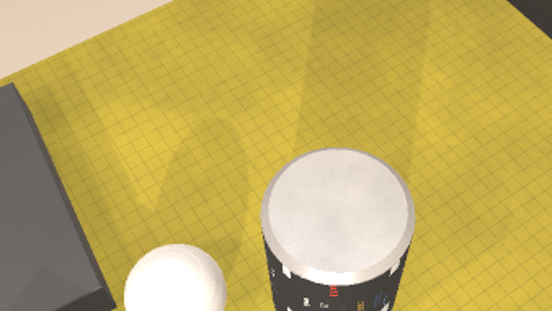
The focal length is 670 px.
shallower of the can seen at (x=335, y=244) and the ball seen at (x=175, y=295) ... the can
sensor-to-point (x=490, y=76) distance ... 19.3 inches
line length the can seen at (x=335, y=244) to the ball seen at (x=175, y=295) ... 3.9 inches
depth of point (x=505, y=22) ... 20.4 inches
